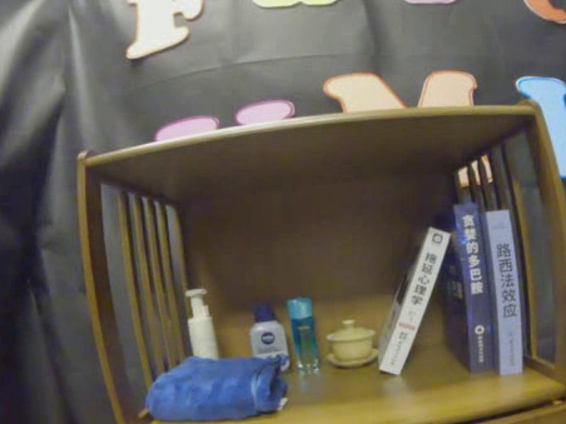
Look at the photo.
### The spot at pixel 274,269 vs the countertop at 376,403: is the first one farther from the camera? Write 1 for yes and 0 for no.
1

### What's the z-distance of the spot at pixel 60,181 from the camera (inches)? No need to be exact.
33

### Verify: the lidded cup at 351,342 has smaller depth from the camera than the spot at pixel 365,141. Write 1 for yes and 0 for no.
0

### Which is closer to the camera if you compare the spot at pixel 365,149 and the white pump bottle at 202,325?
spot at pixel 365,149

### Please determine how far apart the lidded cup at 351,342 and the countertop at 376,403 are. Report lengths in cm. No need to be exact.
17

